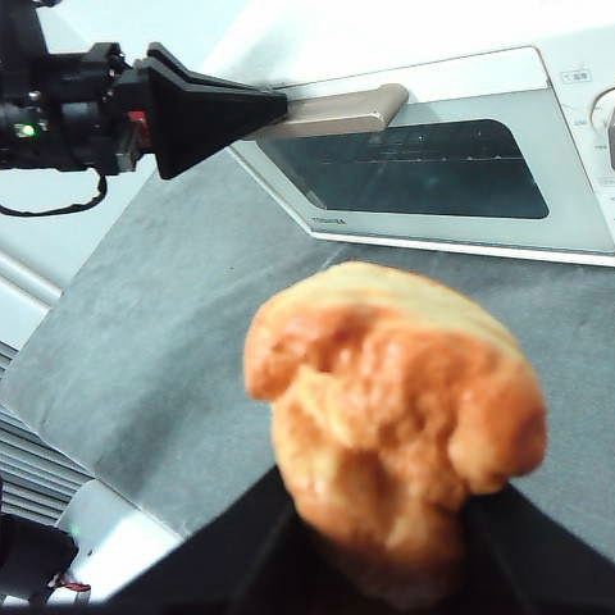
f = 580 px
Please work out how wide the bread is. 0.041 m
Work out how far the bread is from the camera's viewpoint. 0.079 m
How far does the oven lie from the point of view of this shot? 0.273 m
